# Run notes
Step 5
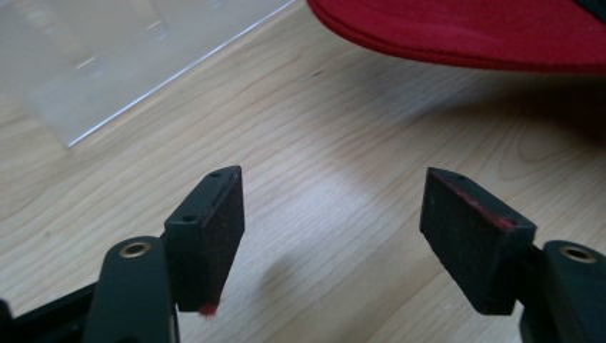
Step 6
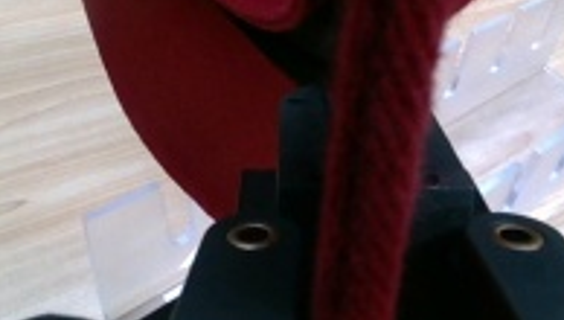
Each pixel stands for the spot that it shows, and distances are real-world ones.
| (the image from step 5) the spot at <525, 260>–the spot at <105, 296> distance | 8.6 cm |
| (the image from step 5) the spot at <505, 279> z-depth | 7.1 cm |
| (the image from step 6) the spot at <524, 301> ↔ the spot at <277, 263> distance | 2.7 cm |
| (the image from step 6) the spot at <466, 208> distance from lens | 8.2 cm |
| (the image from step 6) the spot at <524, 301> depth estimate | 6.7 cm |
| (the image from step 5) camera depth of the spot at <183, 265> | 7.1 cm |
